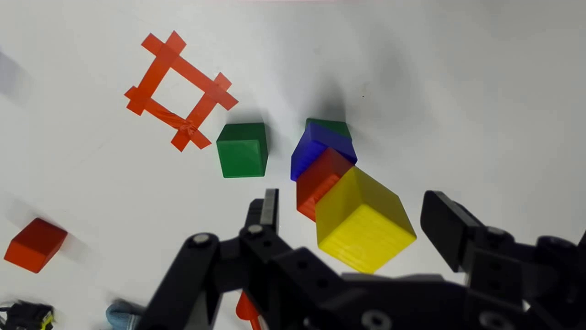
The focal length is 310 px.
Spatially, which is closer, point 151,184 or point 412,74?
point 412,74

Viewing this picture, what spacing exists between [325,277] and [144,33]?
349 millimetres

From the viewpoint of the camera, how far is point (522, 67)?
13.61 inches

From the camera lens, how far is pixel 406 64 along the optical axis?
0.35 metres

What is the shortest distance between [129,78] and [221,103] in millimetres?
109

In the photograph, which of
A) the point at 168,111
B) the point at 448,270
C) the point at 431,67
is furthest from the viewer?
the point at 448,270

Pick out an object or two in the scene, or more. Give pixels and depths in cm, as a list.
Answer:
- loose green cube (242, 153): 35.3 cm

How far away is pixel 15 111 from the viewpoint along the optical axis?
39.1 centimetres

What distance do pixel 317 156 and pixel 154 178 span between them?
257 millimetres

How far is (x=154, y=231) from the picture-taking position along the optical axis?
19.03 inches

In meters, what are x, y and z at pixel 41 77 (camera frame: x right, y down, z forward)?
(-0.290, -0.102, 0.369)

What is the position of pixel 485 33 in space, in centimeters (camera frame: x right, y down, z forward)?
(20.7, -13.8, 33.0)

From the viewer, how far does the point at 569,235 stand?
18.11 inches

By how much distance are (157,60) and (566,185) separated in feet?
1.78

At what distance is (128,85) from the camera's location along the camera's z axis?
369mm

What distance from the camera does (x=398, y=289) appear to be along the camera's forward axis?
8.5 cm

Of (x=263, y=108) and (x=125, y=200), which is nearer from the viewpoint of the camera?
(x=263, y=108)

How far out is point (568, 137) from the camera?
38.4 cm
